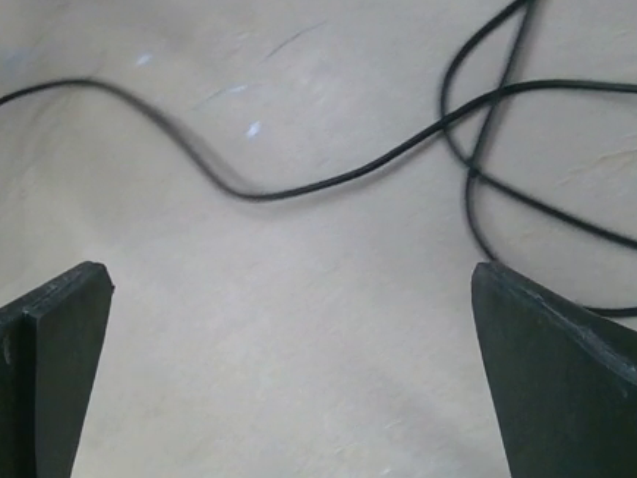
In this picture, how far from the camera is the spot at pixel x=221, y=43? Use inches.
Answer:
11.6 in
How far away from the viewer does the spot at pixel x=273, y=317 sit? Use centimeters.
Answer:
28.1 cm
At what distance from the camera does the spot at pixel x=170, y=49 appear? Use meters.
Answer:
0.303 m
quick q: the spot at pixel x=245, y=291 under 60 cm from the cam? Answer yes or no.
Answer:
yes
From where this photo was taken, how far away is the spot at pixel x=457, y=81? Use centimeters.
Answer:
26.1 cm
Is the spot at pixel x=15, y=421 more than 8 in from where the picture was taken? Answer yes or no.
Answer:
no
